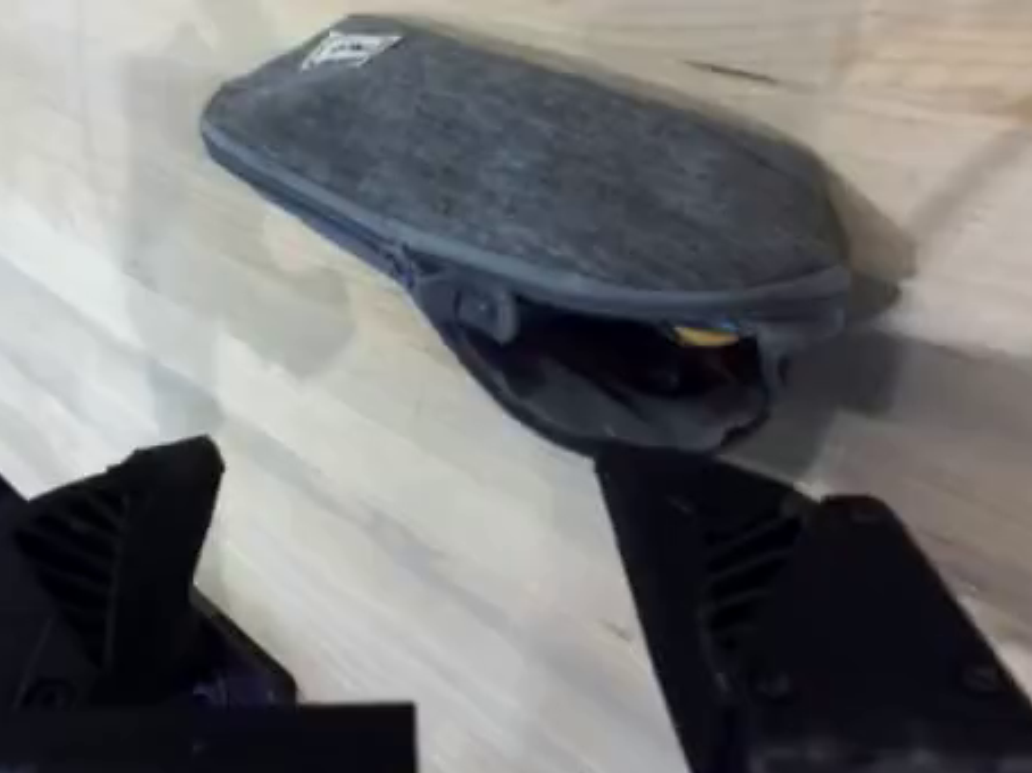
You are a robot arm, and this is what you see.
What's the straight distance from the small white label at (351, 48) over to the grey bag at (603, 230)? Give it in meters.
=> 0.133 meters
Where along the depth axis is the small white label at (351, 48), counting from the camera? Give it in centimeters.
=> 29.4 centimeters
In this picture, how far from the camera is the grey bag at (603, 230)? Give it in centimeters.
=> 21.4 centimeters
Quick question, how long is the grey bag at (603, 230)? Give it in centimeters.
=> 20.5 centimeters
